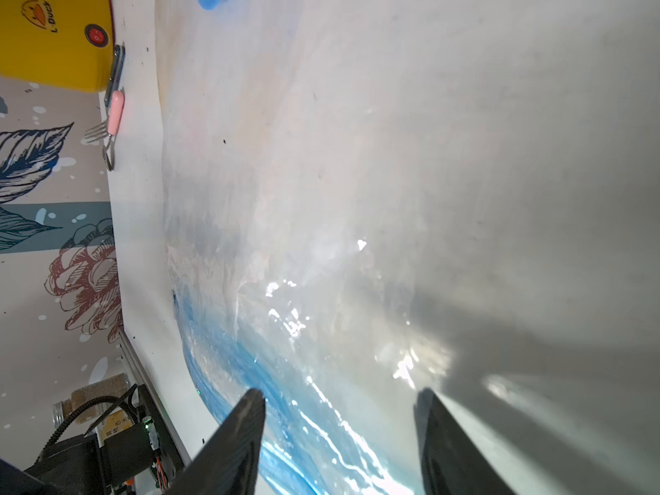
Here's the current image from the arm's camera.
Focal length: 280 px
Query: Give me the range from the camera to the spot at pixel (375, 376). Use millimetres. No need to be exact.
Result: 124
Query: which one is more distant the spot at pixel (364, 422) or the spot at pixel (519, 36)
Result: spot at pixel (364, 422)
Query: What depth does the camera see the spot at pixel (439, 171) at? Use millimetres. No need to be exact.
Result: 90
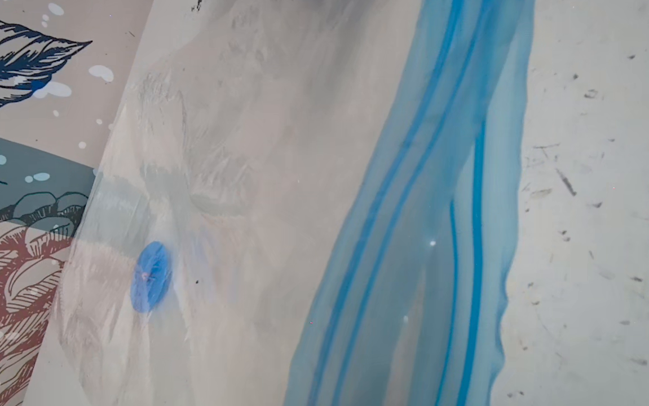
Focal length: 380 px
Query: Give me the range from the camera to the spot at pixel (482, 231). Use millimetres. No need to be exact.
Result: 149
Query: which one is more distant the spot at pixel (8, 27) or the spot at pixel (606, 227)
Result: spot at pixel (8, 27)
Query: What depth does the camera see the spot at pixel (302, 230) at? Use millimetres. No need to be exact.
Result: 216
